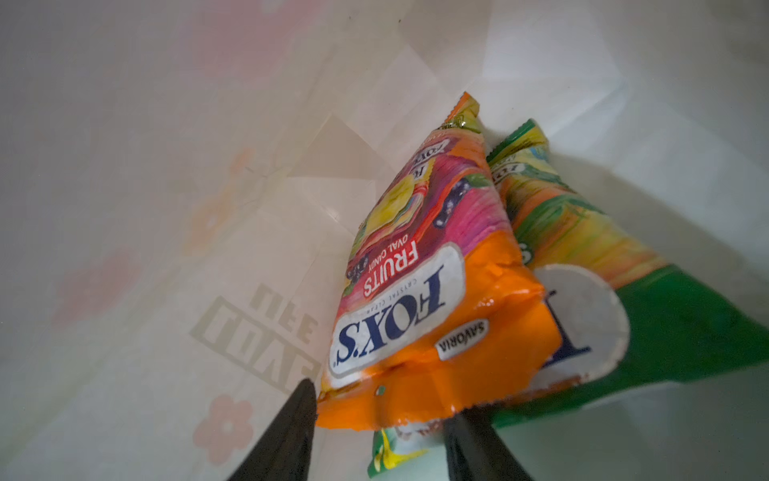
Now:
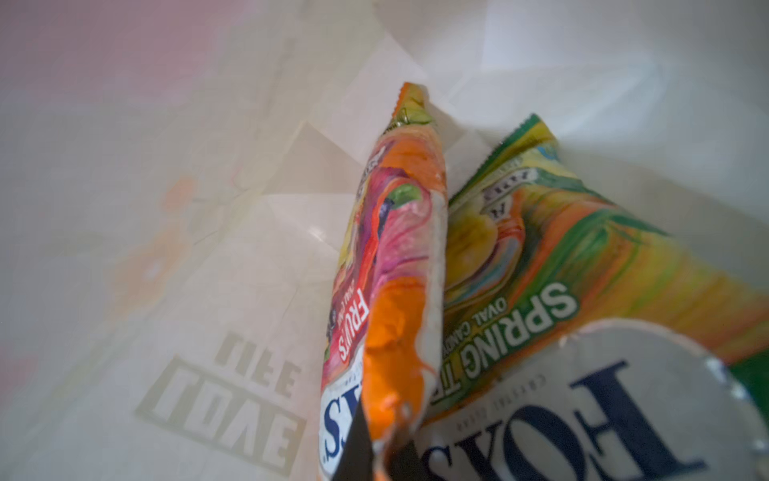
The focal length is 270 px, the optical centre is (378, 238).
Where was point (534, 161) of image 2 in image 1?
[524, 158]
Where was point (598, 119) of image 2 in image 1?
[573, 124]
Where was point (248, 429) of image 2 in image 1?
[275, 362]
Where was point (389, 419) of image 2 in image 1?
moved
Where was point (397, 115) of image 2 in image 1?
moved
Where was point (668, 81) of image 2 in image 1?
[626, 97]
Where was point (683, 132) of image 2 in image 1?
[635, 137]
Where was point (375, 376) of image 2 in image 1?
moved
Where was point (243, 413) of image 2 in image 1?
[271, 349]
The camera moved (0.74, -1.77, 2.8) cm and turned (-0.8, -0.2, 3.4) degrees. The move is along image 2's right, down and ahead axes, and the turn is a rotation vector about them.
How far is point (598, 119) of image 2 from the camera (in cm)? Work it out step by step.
Same point in image 1: (573, 124)
Lens distortion: small
Without the rotation = (573, 124) rotated by (0.8, 0.2, -3.4) degrees = (568, 108)
Shift in x = 568 − 598 = -30 px
Pixels from centre = 568 − 378 = 190 px
Depth = (focal length × move right − pixels from centre × move ahead) ÷ shift = (270 × 0.74 − 190 × 2.8) ÷ (-30) = (199.8 − 532) ÷ (-30) = -332.2 ÷ (-30) = 11.1 cm
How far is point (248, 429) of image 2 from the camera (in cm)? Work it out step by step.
Same point in image 1: (275, 362)
Lens distortion: small, but non-square pixels can throw off triangulation
Depth ≈ 13.0 cm
